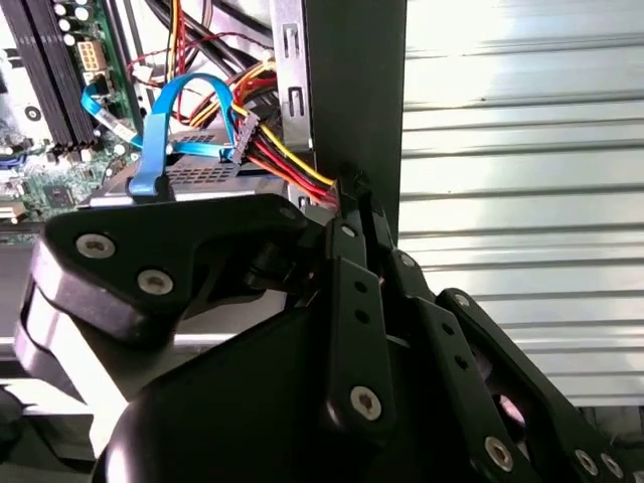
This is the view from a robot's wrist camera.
Estimate the depth separation of the spot at (170,85) relative to the spot at (46,358). Answer in a sentence.
Answer: Measured from the camera, the spot at (170,85) sits behind the spot at (46,358) by 3.1 inches.
The spot at (419,210) or the spot at (164,214): which one is farther away from the camera? Answer in a sentence.
Answer: Between the spot at (164,214) and the spot at (419,210), the one that lies farther from the camera is the spot at (419,210).
what's the real distance the spot at (170,85) to the spot at (46,358)
Answer in a sentence.
Answer: In the real scene, the spot at (170,85) and the spot at (46,358) are separated by 4.6 inches, point to point.
depth check: the spot at (144,170) vs the spot at (407,297), which is farther
Answer in a sentence.
Answer: Given the spot at (144,170) and the spot at (407,297), the farther one from the lens is the spot at (144,170).
